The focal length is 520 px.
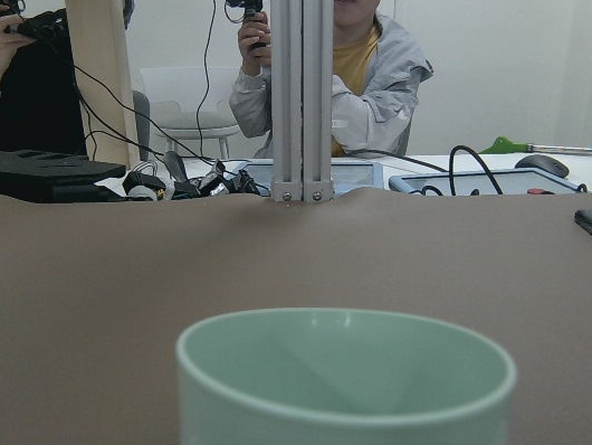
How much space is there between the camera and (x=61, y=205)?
0.582m

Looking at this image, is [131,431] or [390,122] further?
[390,122]

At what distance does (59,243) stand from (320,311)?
0.345m

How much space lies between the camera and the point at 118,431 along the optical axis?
0.799 feet

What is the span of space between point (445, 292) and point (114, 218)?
343 mm

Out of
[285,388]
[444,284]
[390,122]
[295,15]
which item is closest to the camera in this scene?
[285,388]

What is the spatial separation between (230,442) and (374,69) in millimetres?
1418

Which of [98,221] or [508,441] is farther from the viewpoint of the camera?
[98,221]

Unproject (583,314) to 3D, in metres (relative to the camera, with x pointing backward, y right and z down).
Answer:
(-0.347, 0.190, 0.061)

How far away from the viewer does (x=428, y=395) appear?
0.202 meters

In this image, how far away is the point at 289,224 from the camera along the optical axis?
20.34 inches

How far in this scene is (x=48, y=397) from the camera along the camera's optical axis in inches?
10.50

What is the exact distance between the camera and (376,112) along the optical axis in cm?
133.2

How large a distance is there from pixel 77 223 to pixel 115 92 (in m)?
0.703

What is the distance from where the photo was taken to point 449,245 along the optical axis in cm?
46.5

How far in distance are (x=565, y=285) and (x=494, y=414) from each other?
267 millimetres

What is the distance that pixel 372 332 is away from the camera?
0.209 m

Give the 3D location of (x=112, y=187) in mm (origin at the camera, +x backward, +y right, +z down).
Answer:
(-696, -248, -47)

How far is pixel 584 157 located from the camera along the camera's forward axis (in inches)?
49.27

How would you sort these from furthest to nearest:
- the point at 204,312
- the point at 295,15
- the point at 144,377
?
the point at 295,15
the point at 204,312
the point at 144,377

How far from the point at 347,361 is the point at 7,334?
237 mm

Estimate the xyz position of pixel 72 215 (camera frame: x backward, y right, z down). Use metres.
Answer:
(-0.548, -0.238, -0.008)
